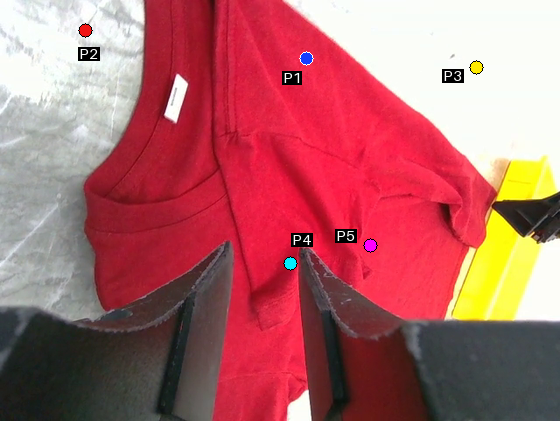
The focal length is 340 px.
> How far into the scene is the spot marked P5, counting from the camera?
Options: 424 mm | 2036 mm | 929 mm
424 mm
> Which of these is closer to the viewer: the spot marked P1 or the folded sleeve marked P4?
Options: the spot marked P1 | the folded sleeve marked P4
the spot marked P1
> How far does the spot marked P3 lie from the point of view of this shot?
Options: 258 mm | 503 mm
503 mm
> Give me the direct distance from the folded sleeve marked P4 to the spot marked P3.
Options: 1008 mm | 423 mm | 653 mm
423 mm
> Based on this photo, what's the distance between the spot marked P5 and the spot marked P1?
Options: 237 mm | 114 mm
237 mm
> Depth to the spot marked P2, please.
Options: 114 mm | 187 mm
187 mm
